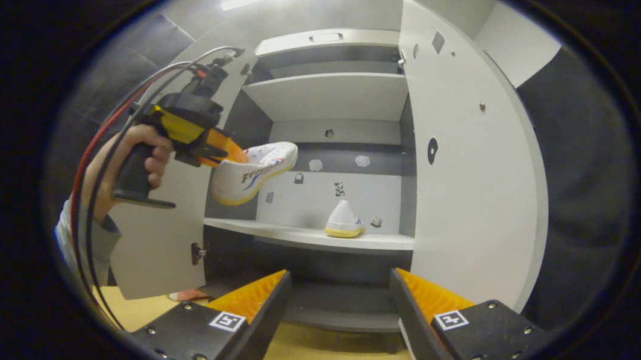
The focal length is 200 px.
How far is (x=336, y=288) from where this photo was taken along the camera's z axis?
0.45m

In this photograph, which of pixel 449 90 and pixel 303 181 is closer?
pixel 449 90

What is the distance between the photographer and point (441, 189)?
20.1 cm

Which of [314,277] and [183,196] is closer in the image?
[183,196]

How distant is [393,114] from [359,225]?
466 millimetres

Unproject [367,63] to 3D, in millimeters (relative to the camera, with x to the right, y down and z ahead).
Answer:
(142, -452, 528)

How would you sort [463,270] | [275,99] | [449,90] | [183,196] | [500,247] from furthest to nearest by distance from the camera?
[275,99]
[183,196]
[449,90]
[463,270]
[500,247]

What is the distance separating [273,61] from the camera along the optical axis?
549 millimetres

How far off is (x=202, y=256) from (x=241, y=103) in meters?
0.49

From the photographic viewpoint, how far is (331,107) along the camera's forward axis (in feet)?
2.00

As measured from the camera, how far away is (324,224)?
60.5 cm

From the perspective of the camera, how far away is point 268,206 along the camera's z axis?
666 mm

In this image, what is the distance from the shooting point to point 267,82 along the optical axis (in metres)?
0.49

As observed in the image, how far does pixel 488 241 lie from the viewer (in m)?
0.09

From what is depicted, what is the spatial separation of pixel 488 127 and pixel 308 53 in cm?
61.7

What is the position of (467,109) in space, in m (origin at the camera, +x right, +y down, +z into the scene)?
(0.134, -0.080, 0.131)

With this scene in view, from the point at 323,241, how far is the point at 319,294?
222 mm

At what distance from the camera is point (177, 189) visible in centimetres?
31.5

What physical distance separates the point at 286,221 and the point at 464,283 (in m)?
0.58

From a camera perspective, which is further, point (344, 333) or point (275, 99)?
point (275, 99)

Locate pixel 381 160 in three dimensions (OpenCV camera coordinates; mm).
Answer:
(200, -76, 617)

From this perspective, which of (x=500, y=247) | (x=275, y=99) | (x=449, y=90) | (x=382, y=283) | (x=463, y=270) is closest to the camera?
(x=500, y=247)

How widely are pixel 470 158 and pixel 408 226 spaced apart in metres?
0.34
